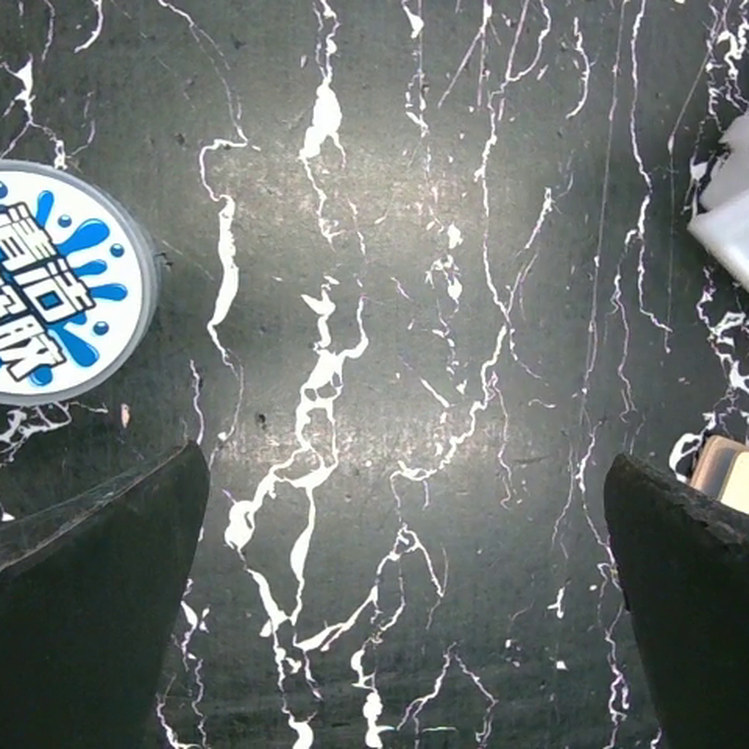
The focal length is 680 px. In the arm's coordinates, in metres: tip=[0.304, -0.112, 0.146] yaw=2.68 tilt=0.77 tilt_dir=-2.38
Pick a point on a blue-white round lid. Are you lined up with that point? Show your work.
Blue-white round lid: at (19, 283)
Where the gripper would land if lowered straight down: (303, 373)
Error right in the picture ≈ -0.084 m
Error up in the picture ≈ 0.039 m
Picture right, in the arm's axes = (cos(yaw), sin(yaw)) = (cos(2.68), sin(2.68)) = (-0.895, 0.445)
Picture up, in the arm's axes = (-sin(yaw), cos(yaw)) = (-0.445, -0.895)
Move = error right · picture right + error up · picture up = -0.084 · (-0.895, 0.445) + 0.039 · (-0.445, -0.895) = (0.058, -0.072) m
Target = tip + move = (0.304, -0.112) + (0.058, -0.072) = (0.362, -0.184) m
Distance to move = √(0.058² + (-0.072)²) = 0.092 m
Lined up (within 0.02 m)? 0.092 ≥ 0.02, so no
